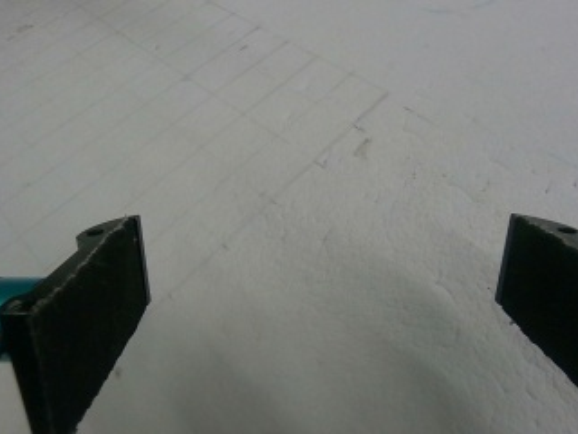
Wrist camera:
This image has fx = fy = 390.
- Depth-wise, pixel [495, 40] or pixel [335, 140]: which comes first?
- pixel [335, 140]
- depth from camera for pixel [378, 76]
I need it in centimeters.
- about 17 cm
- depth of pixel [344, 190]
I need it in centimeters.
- about 14 cm
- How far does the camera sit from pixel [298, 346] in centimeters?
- about 11 cm
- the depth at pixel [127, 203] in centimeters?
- about 14 cm
